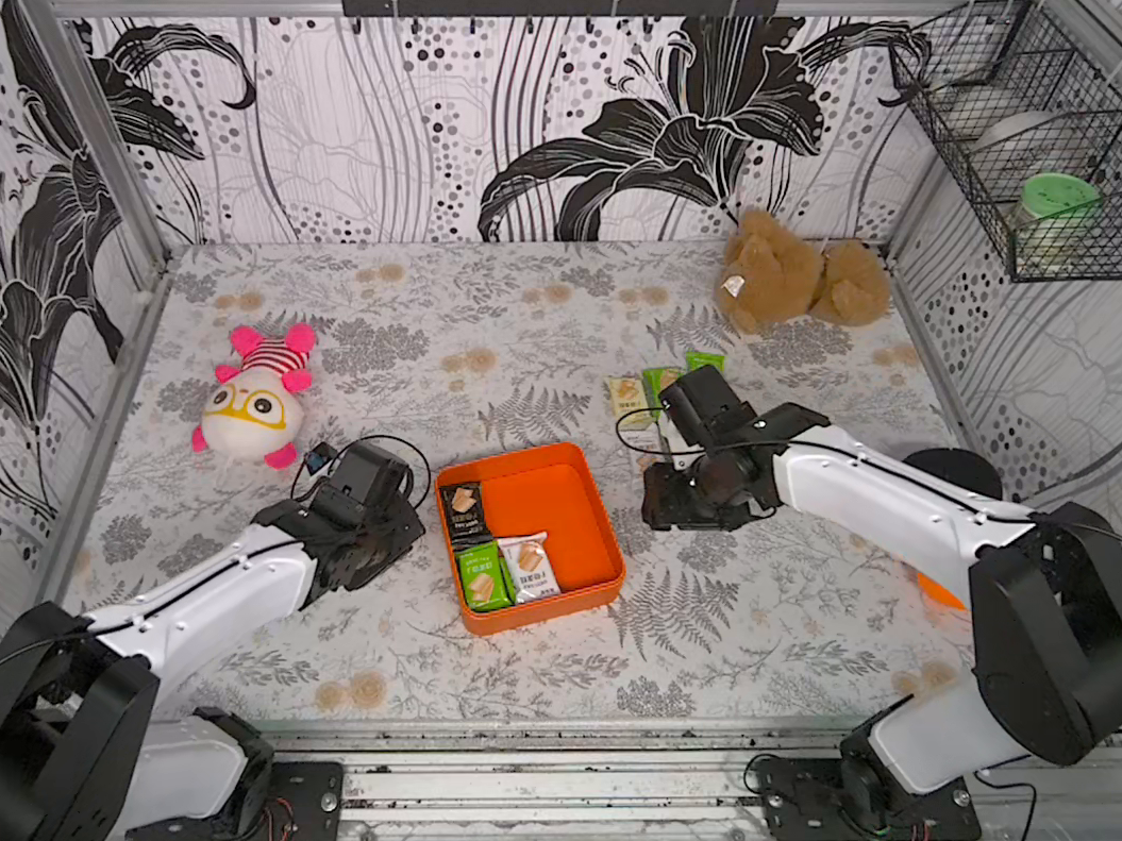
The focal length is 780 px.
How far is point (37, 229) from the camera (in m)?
0.952
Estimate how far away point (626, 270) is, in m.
1.211
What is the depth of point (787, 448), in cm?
62.1
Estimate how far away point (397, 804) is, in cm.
76.3
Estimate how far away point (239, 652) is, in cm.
84.7
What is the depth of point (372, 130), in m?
1.108
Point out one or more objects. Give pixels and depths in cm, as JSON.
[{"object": "orange storage box", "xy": [535, 536], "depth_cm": 90.3}, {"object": "black wire basket", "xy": [1068, 145], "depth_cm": 80.5}, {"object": "pink white plush toy", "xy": [253, 408], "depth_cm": 96.0}, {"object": "green lid cup", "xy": [1051, 199], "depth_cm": 80.3}, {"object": "green cookie packet", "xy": [488, 584], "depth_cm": 86.1}, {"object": "brown teddy bear", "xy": [770, 275], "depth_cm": 107.0}]
